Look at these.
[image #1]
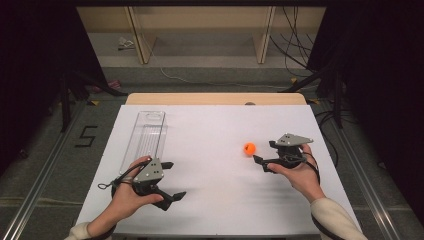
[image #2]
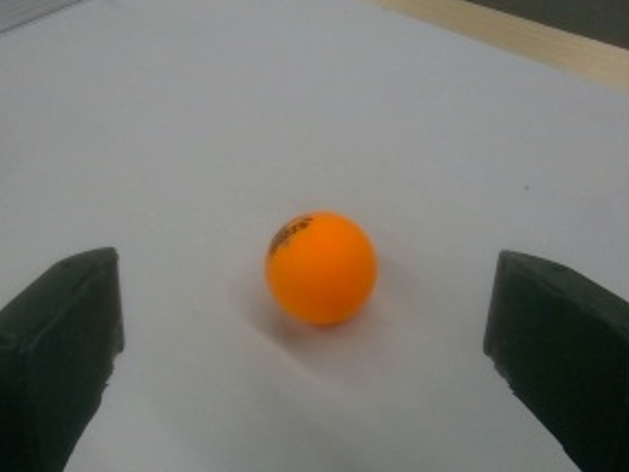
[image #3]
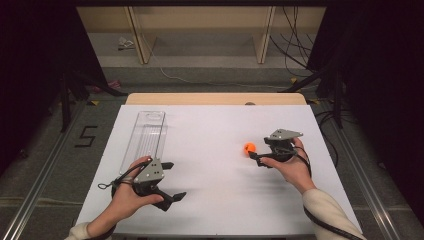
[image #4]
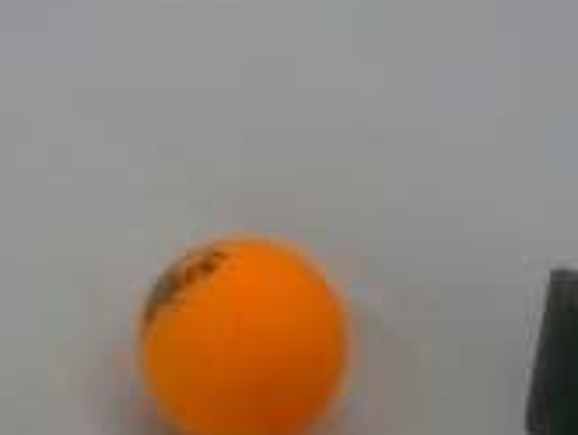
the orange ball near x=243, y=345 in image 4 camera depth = 0.134 m
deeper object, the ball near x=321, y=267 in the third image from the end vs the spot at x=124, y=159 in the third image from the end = the spot at x=124, y=159 in the third image from the end
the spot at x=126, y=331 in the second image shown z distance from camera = 0.179 m
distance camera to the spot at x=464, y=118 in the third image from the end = 0.279 m
